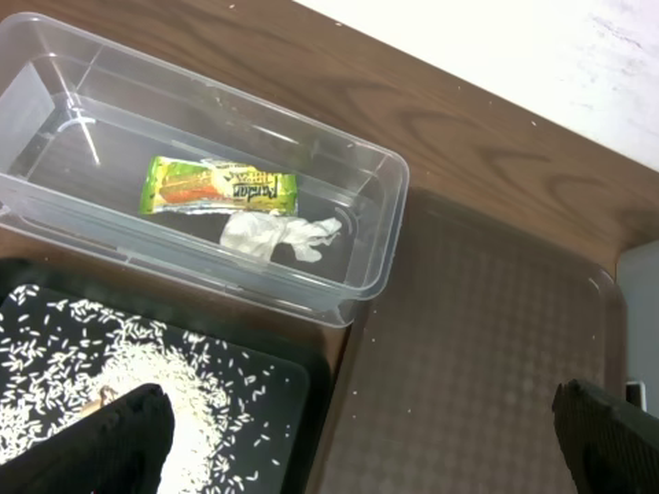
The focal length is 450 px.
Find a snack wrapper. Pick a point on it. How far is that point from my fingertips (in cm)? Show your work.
Where the fingertips would meet: at (355, 405), depth: about 9.5 cm
Snack wrapper: at (212, 185), depth: about 40.9 cm
Forward = object depth - fingertip depth = 40.9 - 9.5 = 31.4 cm
Right of the fingertips: about -13.5 cm
Down from the fingertips: about -9.0 cm
Distance = sqrt(forward^2 + right^2 + down^2) = sqrt(31.4^2 + (-13.5)^2 + (-9.0)^2) = 35.3 cm
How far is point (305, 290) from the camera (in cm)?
35.3
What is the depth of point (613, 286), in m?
0.514
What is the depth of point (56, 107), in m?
0.393
